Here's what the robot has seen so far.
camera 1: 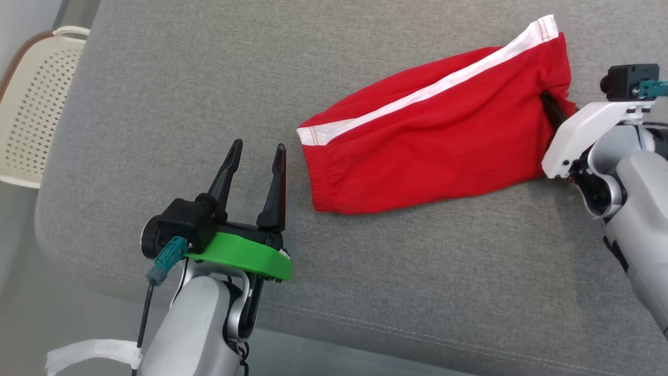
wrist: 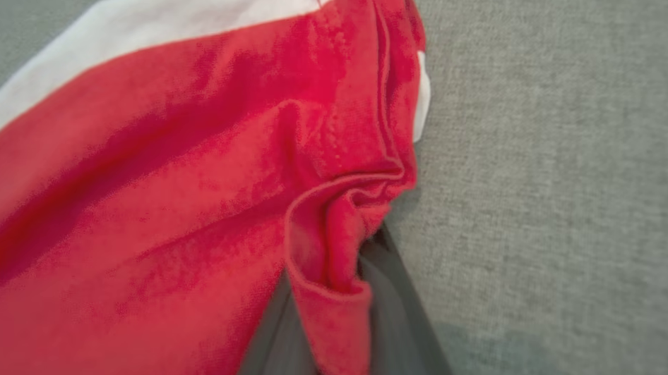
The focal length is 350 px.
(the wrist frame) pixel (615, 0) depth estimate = 0.106 m
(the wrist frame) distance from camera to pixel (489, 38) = 0.110 m
